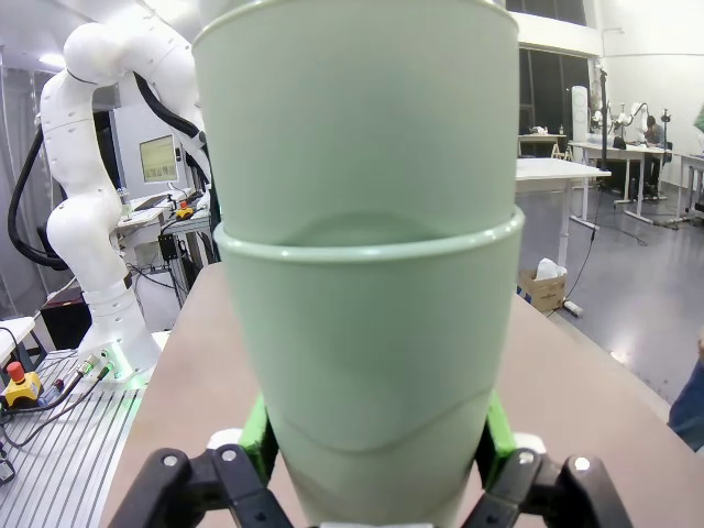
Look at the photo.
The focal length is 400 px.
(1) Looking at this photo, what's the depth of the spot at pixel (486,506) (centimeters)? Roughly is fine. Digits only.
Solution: 7
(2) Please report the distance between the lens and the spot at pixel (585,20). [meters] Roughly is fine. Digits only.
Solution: 4.70
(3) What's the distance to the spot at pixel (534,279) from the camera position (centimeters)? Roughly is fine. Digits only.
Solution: 225
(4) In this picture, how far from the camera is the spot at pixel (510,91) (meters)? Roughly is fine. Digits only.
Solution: 0.06
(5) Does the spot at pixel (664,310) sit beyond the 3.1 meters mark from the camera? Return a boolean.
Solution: False
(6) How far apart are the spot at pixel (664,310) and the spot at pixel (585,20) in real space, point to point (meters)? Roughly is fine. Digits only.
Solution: 5.56
